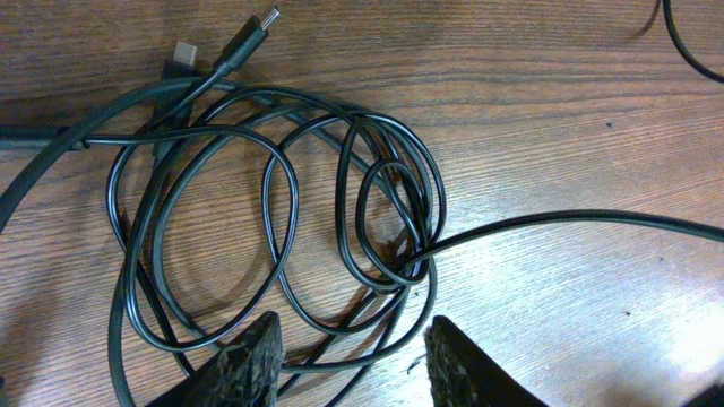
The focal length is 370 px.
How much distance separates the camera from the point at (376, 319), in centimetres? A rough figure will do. 18
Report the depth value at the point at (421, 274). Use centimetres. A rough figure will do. 18
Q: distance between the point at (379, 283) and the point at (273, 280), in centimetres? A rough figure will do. 5
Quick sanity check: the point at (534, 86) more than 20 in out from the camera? No
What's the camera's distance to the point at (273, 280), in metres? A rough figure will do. 0.15
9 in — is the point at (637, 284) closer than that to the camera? No
